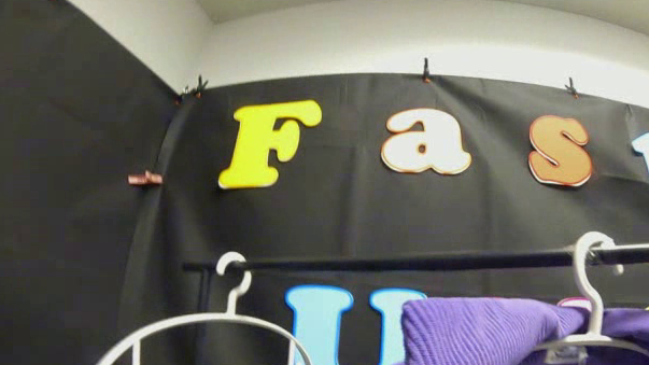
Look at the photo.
Depth-wise, how much farther is pixel <316, 92> than pixel <558, 252>?
Answer: Around 917 mm.
What is the true 3D distance from pixel <168, 246> to pixel <316, 92>?
Answer: Around 728 mm.
How far off is pixel <165, 346> from whoever took this picture?
Answer: Around 707 mm.
Roughly how far is pixel <434, 100> from pixel <570, 125> in the actual scene?
Answer: Around 439 mm.
Would pixel <434, 100> be more than 2000 mm from the camera in this shot? Write 1 for yes and 0 for no.
Answer: 0
Is it the case that pixel <570, 125> is closer to the camera than pixel <634, 236>? Write 1 for yes and 0 for no.
Answer: 0
How far away from the viewer does pixel <168, 246> sit?
Answer: Around 899 mm.
